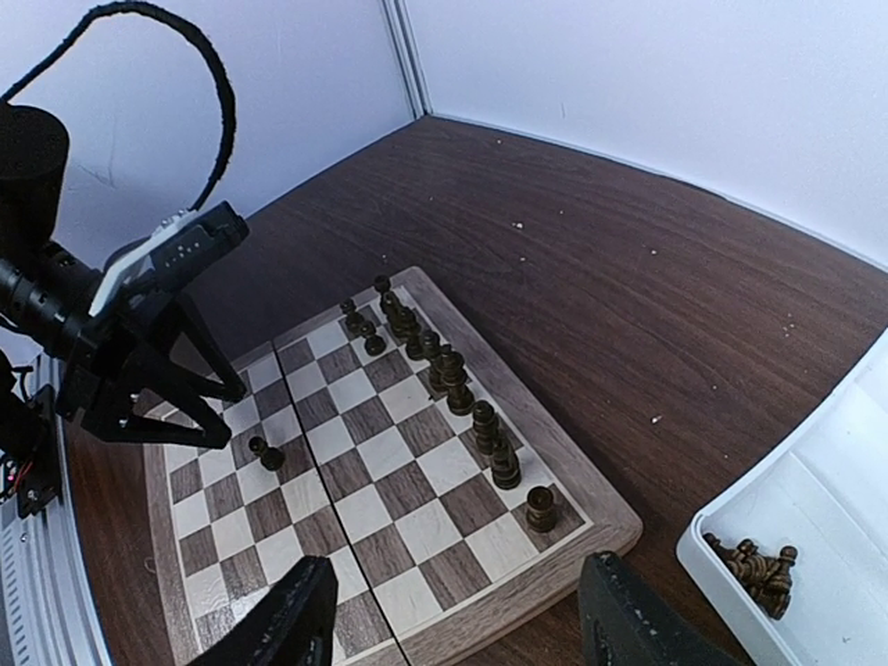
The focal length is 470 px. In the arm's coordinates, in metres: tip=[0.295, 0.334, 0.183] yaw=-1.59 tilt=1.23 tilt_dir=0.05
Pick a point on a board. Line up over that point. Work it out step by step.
Board: pixel (383, 489)
Where the gripper would land: (524, 656)
Offset right in the image ≈ -0.075 m
Offset up in the image ≈ 0.101 m
Image right, in the arm's axes = (cos(yaw), sin(yaw)) = (cos(-1.59), sin(-1.59)) = (-0.019, -1.000)
Image up, in the arm's axes = (-sin(yaw), cos(yaw)) = (1.000, -0.019)
Move = offset right × image right + offset up × image up = -0.075 × (-0.019, -1.000) + 0.101 × (1.000, -0.019) = (0.102, 0.073) m
Target = tip + move = (0.295, 0.334) + (0.102, 0.073) = (0.397, 0.407) m
Length of the move = √(0.102² + 0.073²) = 0.125 m
Lined up before moving (within 0.02 m)? 0.125 ≥ 0.02, so no
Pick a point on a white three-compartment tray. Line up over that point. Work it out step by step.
White three-compartment tray: pixel (774, 502)
Where the gripper would land: (524, 656)
Offset right in the image ≈ 0.161 m
Offset up in the image ≈ 0.059 m
Image right, in the arm's axes = (cos(yaw), sin(yaw)) = (cos(-1.59), sin(-1.59)) = (-0.019, -1.000)
Image up, in the arm's axes = (-sin(yaw), cos(yaw)) = (1.000, -0.019)
Move = offset right × image right + offset up × image up = 0.161 × (-0.019, -1.000) + 0.059 × (1.000, -0.019) = (0.056, -0.162) m
Target = tip + move = (0.295, 0.334) + (0.056, -0.162) = (0.351, 0.172) m
Length of the move = √(0.056² + (-0.162)²) = 0.171 m
Lined up before moving (within 0.02 m)? 0.171 ≥ 0.02, so no
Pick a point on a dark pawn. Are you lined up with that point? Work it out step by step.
Dark pawn: pixel (269, 457)
Where the gripper would land: (524, 656)
Offset right in the image ≈ -0.154 m
Offset up in the image ≈ 0.123 m
Image right, in the arm's axes = (cos(yaw), sin(yaw)) = (cos(-1.59), sin(-1.59)) = (-0.019, -1.000)
Image up, in the arm's axes = (-sin(yaw), cos(yaw)) = (1.000, -0.019)
Move = offset right × image right + offset up × image up = -0.154 × (-0.019, -1.000) + 0.123 × (1.000, -0.019) = (0.126, 0.152) m
Target = tip + move = (0.295, 0.334) + (0.126, 0.152) = (0.421, 0.486) m
Length of the move = √(0.126² + 0.152²) = 0.197 m
Lined up (within 0.02 m)? 0.197 ≥ 0.02, so no
